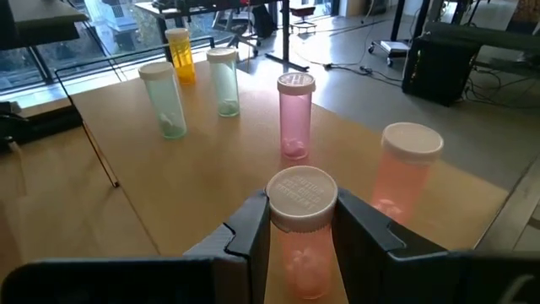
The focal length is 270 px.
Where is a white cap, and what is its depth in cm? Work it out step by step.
Pixel: (300, 188)
Opposite edges: (269, 198), (336, 198)
Size in pixels = 336 - 269 = 67 px
Real size ≈ 2.3 cm
Distance = focal length · real size / size in pixels = 270 · 2.3 / 67 = 9.3 cm
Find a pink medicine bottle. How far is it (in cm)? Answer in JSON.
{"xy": [295, 83], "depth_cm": 18.2}
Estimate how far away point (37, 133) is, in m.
0.52
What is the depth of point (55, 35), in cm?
76.3
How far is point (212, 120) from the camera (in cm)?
26.9
